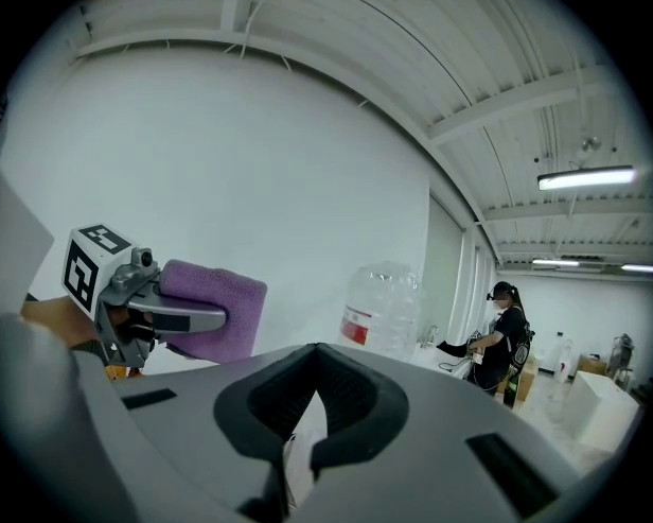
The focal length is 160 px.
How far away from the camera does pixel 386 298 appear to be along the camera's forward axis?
47.0 cm

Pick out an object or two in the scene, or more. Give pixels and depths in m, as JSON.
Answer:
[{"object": "cloth", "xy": [243, 308], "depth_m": 0.175}, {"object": "bottle", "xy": [384, 306], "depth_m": 0.463}]

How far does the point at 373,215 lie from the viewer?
103.0 centimetres

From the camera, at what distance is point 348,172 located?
942 mm

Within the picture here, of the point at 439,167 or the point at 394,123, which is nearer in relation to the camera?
the point at 394,123

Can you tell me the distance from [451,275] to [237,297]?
8.242 feet

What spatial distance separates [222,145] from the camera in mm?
609

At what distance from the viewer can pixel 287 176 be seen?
2.525 ft

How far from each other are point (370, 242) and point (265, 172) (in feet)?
2.425

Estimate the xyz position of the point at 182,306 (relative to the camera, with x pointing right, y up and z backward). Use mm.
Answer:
(-146, -45, -125)

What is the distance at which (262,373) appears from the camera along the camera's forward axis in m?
0.065

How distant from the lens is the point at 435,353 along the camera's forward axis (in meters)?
1.268

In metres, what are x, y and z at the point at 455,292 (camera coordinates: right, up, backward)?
(1.863, -0.437, -1.946)

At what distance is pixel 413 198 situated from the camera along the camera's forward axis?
4.118ft

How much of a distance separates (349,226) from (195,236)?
0.805m

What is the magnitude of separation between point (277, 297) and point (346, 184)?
30.39 inches

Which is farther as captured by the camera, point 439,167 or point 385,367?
point 439,167

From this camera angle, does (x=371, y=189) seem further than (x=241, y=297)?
Yes
